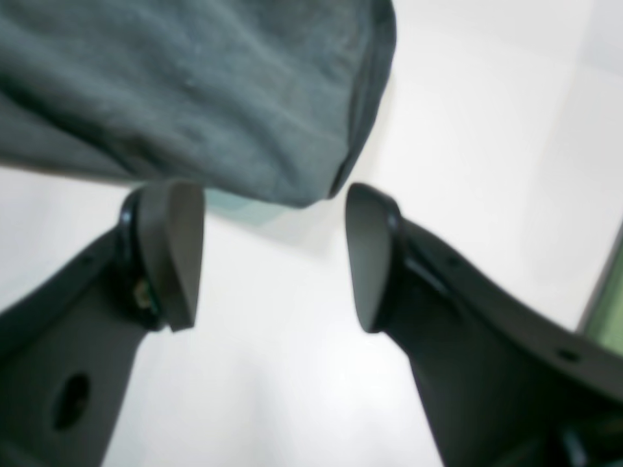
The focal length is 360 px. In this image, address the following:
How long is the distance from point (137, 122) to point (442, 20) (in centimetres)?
20.5

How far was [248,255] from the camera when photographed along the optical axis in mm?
194

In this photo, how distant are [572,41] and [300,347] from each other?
0.30 m

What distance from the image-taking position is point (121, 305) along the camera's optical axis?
77 mm

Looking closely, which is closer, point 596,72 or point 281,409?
point 281,409

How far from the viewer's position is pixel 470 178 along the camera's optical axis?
0.811 ft

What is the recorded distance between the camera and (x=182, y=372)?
181mm

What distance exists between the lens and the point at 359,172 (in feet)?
0.72

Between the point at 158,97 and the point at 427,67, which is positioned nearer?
the point at 158,97

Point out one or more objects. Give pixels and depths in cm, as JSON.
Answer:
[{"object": "t-shirt", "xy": [182, 84], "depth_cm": 16.5}]

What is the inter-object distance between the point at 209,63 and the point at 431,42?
0.15m

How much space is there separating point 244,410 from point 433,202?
170mm

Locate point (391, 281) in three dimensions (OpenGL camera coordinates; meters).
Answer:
(0.018, -0.011, -0.086)

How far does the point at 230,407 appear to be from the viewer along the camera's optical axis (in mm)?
190

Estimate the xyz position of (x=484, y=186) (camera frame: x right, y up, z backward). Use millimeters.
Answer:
(114, 32, -252)

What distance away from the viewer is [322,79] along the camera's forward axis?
0.630 feet

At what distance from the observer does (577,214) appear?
28.2 cm

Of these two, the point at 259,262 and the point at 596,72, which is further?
the point at 596,72
